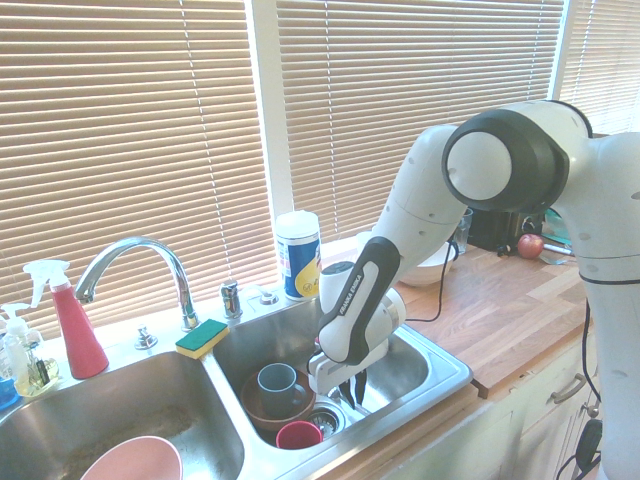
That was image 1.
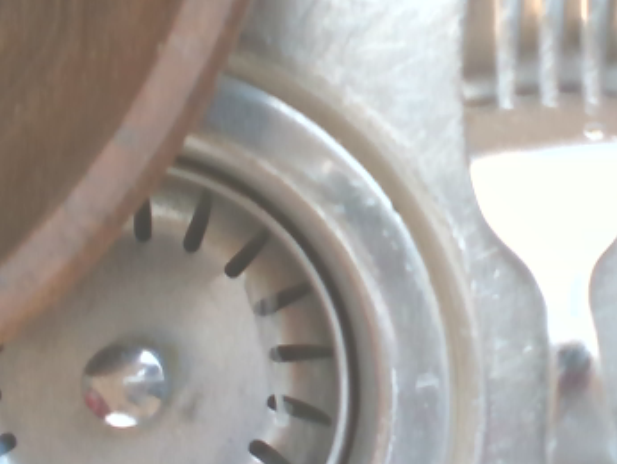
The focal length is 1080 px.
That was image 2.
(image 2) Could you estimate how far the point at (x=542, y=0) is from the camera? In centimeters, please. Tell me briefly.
16.5 cm from the camera.
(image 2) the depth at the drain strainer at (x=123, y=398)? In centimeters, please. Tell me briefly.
Depth: 17.8 cm.
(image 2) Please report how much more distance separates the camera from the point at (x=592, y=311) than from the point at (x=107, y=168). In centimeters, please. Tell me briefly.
5.4 cm behind.
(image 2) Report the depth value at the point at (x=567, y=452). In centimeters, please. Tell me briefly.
About 16.9 cm from the camera.
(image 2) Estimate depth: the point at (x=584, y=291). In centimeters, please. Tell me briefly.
Depth: 16.7 cm.
